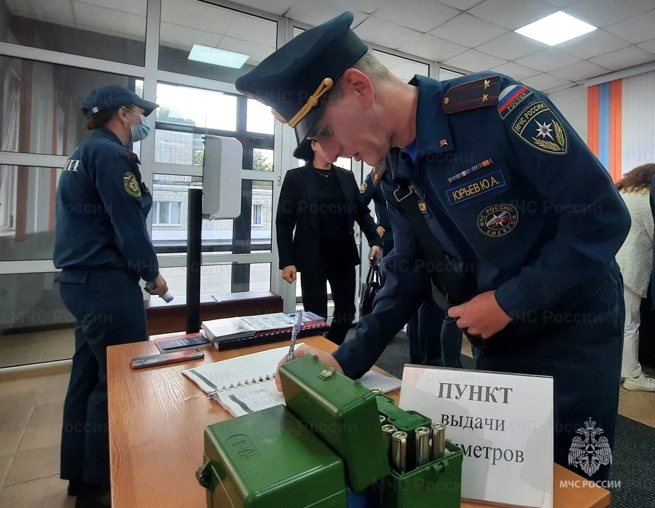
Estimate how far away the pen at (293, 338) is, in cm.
95.7
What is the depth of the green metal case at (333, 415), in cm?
45.7
